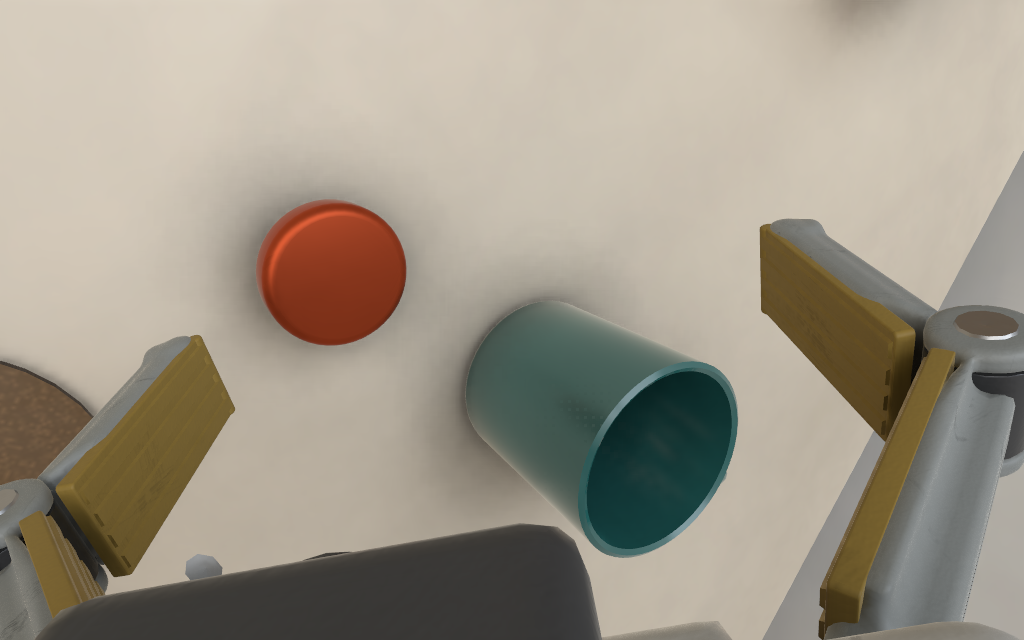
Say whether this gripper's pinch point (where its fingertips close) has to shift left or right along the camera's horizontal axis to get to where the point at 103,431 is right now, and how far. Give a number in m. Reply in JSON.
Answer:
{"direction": "left", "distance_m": 0.076}

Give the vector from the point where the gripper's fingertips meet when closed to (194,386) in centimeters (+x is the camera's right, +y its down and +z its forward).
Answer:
(-7.1, 1.6, -1.1)

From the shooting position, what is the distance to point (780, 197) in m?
0.40

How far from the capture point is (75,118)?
20.4 centimetres

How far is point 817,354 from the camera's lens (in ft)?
0.47

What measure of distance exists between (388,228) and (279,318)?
0.05 m

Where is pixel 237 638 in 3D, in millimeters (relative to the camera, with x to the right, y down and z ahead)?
(-14, 16, 33)

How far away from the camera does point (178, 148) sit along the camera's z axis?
8.73 inches

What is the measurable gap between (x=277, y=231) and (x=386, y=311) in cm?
4.8

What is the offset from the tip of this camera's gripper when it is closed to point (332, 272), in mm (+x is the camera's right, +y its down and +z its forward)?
(-55, -17, 55)

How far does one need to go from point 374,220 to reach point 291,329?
0.156 ft

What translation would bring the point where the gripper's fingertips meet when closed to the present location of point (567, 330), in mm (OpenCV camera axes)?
(32, 5, 112)

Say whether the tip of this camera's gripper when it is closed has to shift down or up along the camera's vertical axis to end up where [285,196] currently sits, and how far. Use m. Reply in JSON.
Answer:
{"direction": "up", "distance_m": 0.046}

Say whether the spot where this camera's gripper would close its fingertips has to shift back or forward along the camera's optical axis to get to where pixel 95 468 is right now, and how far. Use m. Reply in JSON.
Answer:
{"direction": "back", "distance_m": 0.047}

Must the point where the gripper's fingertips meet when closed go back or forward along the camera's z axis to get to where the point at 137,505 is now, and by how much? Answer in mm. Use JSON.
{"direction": "back", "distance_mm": 38}

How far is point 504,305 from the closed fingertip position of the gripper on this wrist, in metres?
0.14

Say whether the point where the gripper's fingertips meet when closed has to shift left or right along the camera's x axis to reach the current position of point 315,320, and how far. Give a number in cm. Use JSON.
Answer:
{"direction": "left", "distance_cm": 6.1}

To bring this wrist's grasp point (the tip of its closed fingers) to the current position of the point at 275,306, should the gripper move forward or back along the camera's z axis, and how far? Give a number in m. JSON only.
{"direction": "forward", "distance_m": 0.048}

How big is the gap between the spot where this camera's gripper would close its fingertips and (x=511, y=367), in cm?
11.5

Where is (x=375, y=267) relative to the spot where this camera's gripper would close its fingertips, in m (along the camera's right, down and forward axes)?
(-0.042, -0.019, 0.062)
